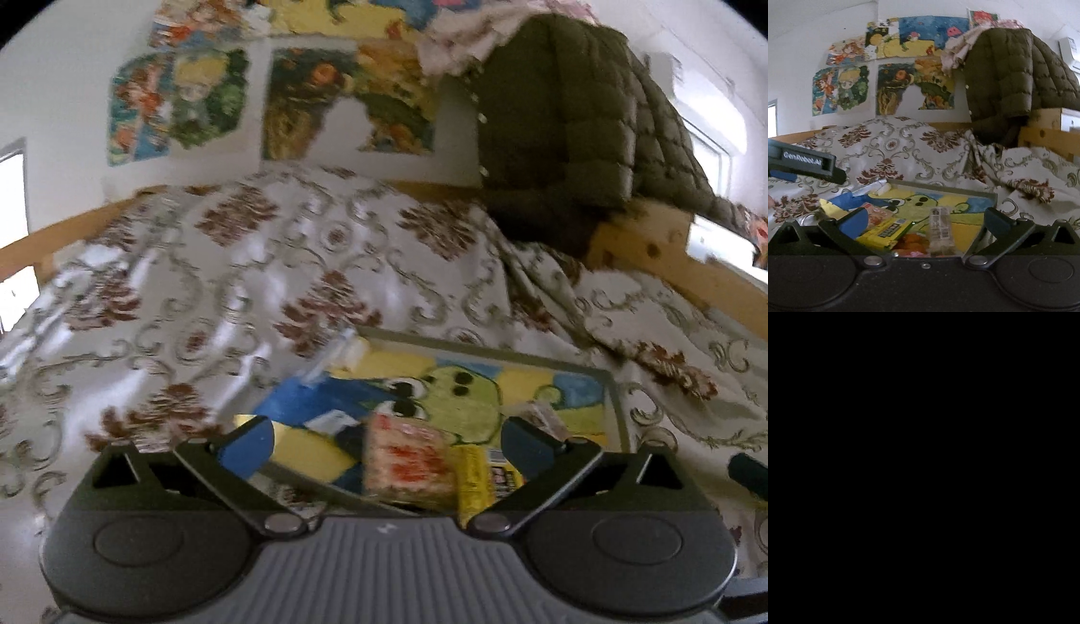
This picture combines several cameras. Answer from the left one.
The yellow pack @ 481,481 sits 24.4 cm from the camera.
In camera coordinates, the patterned bedspread @ 216,288 has a depth of 49.9 cm.
Looking at the red-and-white snack pack @ 409,461 and the tray @ 587,401, the camera sits closer to the red-and-white snack pack.
To fit around the red-and-white snack pack @ 409,461, the fingers should spread 7.2 cm.
